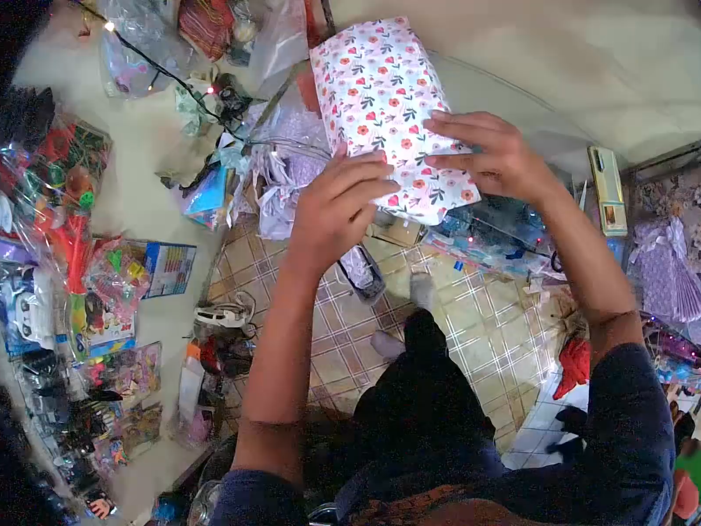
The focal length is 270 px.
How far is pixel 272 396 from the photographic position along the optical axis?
0.320 m

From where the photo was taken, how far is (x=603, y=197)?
0.911ft

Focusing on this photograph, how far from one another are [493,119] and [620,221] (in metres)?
0.302

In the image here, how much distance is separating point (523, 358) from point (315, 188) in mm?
1427

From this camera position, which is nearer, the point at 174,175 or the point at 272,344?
the point at 272,344

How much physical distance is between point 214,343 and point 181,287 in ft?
1.111

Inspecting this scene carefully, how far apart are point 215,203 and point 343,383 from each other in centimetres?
100.5

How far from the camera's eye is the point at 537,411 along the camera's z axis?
1139 millimetres

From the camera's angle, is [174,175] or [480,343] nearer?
[174,175]

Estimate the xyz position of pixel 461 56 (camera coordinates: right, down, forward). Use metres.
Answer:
(0.192, -0.385, 0.357)

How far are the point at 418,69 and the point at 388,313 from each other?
109.0 cm

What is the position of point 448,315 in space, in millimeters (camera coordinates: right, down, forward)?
(465, 259, 1220)

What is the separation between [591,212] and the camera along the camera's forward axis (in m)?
0.299

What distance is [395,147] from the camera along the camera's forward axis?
0.291 meters

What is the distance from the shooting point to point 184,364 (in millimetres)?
1236

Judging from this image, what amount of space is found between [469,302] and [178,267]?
4.526 feet

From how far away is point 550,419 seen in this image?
1.123 meters

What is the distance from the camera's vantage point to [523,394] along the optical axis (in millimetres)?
1157

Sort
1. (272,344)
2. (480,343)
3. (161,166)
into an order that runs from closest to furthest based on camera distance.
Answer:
(272,344) < (161,166) < (480,343)

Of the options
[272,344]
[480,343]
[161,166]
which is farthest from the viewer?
[480,343]

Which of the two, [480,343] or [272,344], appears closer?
[272,344]

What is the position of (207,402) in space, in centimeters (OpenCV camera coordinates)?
(-82.9, 76.8, 120.5)

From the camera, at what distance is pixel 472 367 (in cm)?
118.4
